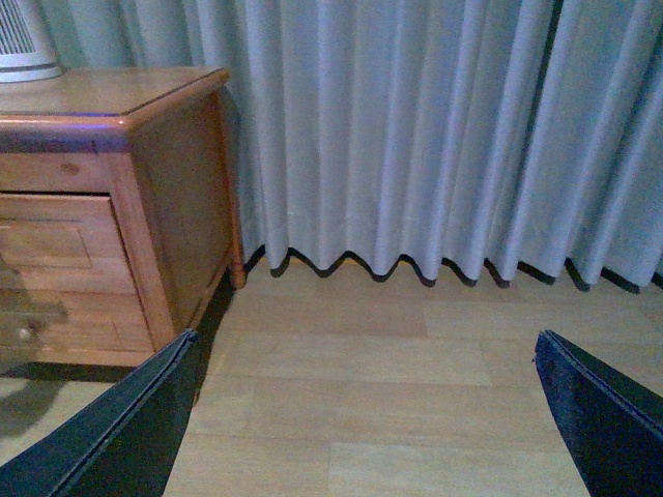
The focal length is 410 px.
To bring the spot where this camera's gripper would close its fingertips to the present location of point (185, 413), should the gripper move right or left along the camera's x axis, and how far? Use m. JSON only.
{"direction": "left", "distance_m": 0.041}

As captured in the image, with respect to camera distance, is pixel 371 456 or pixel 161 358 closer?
pixel 161 358

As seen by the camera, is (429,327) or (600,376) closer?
(600,376)

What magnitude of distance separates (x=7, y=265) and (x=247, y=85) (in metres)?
0.536

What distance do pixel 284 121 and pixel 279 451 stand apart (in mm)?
647

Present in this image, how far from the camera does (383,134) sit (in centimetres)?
88.1

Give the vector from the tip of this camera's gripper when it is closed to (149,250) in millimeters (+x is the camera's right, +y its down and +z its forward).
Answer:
(-255, -27, 458)

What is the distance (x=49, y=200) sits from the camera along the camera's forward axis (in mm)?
528

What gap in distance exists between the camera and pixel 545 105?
787 millimetres

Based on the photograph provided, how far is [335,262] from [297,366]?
1.277 feet

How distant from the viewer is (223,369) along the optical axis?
820 mm

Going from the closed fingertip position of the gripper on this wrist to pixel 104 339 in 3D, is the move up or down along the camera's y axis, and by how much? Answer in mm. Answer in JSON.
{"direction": "down", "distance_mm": 112}

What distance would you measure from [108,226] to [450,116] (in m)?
0.644

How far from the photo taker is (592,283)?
1.019 metres

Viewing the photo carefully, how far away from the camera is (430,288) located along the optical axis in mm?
1061

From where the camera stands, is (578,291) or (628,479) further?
(578,291)

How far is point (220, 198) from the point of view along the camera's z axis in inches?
33.23

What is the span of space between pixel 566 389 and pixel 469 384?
0.761 m

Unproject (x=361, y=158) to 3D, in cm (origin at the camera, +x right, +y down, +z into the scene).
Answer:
(6.5, -21.2, 92.4)

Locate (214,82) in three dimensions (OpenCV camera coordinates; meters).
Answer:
(-0.207, -0.303, 0.725)

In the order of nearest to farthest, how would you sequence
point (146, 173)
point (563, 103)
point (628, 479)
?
point (628, 479)
point (146, 173)
point (563, 103)

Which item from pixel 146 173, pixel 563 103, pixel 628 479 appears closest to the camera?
pixel 628 479

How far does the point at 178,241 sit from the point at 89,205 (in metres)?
0.142

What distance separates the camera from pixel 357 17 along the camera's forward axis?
30.68 inches

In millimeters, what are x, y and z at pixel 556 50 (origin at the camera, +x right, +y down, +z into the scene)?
(408, -369, 740)

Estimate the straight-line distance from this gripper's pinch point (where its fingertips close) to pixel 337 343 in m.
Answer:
0.804

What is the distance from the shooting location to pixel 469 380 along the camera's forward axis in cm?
79.6
